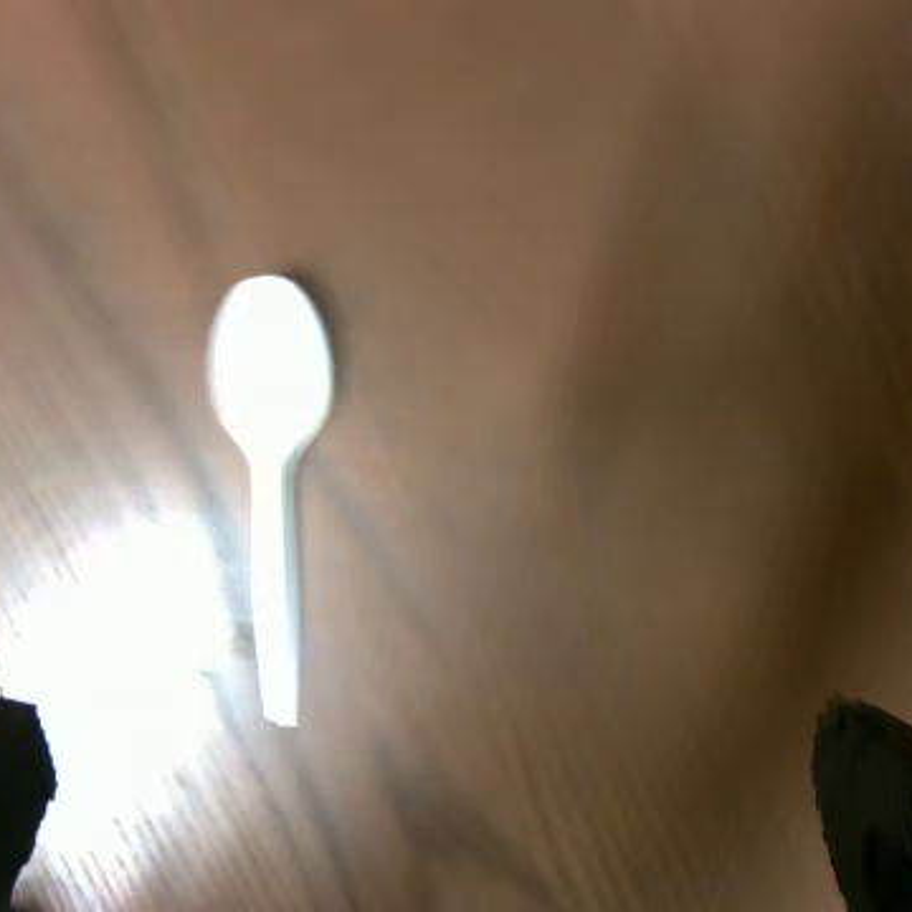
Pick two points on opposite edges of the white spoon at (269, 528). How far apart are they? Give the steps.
True size ≈ 16.7 cm
Endpoints: (269, 277), (269, 718)
Size in the image = 718 - 277 = 441 px
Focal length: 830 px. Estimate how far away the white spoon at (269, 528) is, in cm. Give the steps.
Depth = focal length × true size / size in the image = 830 × 16.7 / 441 = 31.4 cm
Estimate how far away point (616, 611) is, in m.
0.314
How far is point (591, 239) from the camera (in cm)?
30.5
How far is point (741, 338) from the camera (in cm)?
30.7
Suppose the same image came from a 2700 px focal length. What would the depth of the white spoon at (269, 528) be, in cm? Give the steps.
Depth = focal length × true size / size in the image = 2700 × 16.7 / 441 = 102.2 cm
